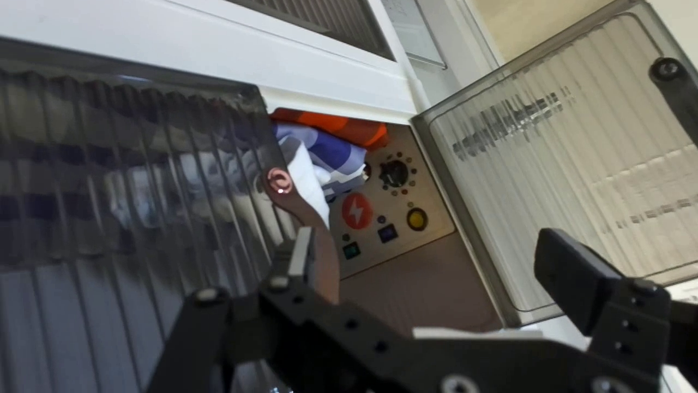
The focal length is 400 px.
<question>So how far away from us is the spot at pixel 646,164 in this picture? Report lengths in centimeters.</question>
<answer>30.2 cm</answer>
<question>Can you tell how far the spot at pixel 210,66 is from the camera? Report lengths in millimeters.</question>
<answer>238 mm</answer>
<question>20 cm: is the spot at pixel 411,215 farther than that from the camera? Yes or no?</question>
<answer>Yes</answer>
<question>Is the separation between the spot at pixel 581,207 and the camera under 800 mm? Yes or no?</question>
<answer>Yes</answer>
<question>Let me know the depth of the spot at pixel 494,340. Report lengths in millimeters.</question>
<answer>96 mm</answer>
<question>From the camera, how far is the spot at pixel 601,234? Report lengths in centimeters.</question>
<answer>31.7 cm</answer>
